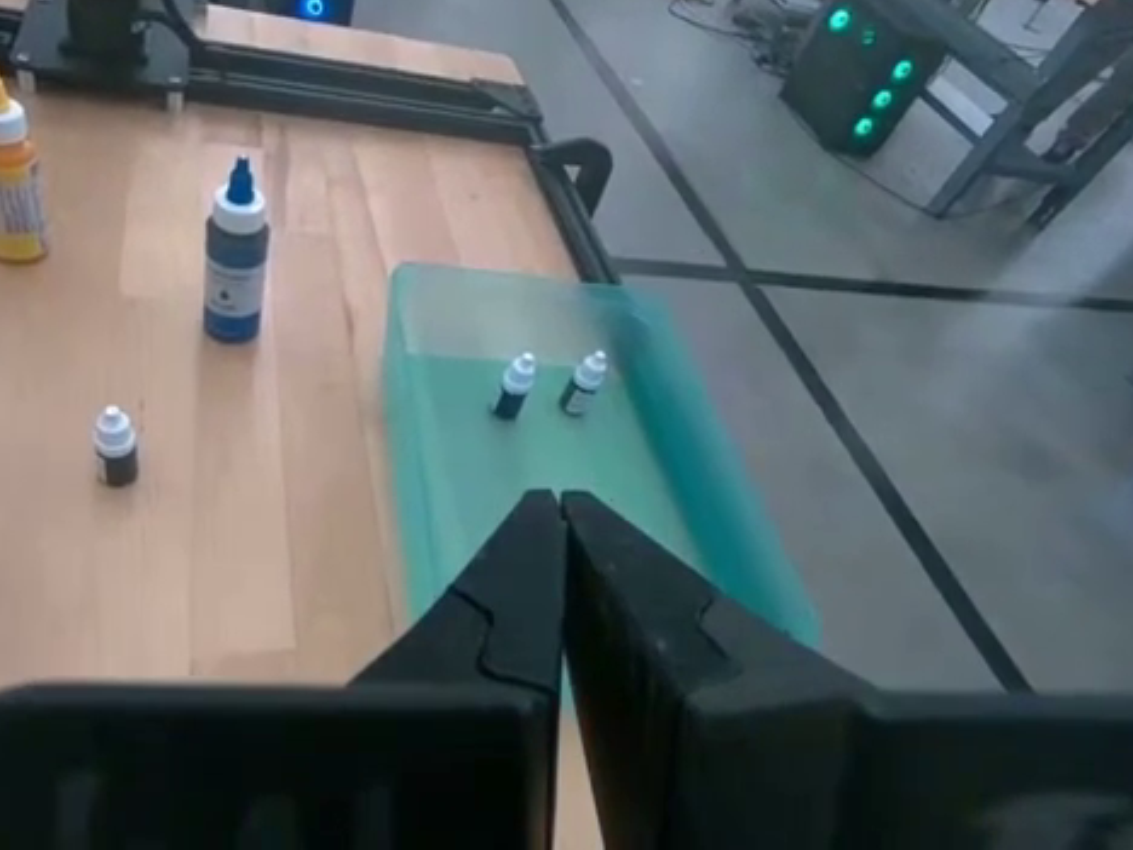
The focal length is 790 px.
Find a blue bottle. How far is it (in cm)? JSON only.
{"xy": [236, 224], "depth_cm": 42.4}
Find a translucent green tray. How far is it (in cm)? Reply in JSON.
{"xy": [645, 451], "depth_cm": 51.3}
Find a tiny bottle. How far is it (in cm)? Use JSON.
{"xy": [589, 374], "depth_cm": 49.8}
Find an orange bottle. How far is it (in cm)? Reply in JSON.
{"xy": [3, 156], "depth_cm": 42.8}
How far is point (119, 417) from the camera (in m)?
0.37
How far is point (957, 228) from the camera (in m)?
3.15
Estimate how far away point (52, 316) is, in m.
0.46
